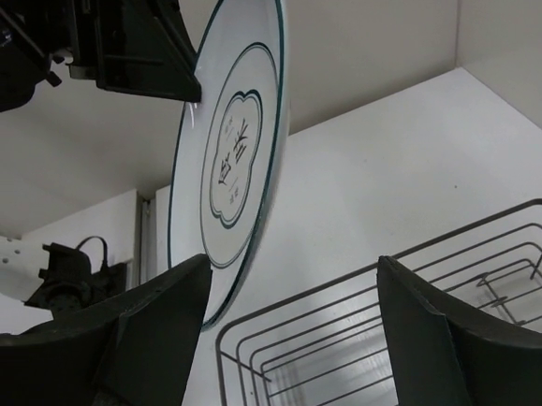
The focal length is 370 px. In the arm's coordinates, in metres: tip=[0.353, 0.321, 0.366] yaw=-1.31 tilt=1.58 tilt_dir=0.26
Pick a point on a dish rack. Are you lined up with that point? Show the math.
Dish rack: at (305, 372)
Going straight down, the gripper lands at: (292, 263)
Offset right in the image: about -0.076 m, ignoring height (the point only appears right of the landing spot because of the viewpoint)
Offset up in the image: about 0.069 m, ignoring height (the point only appears below the landing spot because of the viewpoint)
Image right, in the arm's axes = (cos(yaw), sin(yaw)) = (cos(-1.31), sin(-1.31)) = (0.258, -0.966)
Image up, in the arm's axes = (-sin(yaw), cos(yaw)) = (0.966, 0.258)
Move = offset right * image right + offset up * image up = -0.076 * (0.258, -0.966) + 0.069 * (0.966, 0.258) = (0.047, 0.091) m
Target = tip + move = (0.353, 0.321) + (0.047, 0.091) = (0.400, 0.412) m
Distance to move = sqrt(0.047^2 + 0.091^2) = 0.102 m
Lined up (within 0.02 m)? 0.102 >= 0.02, so no
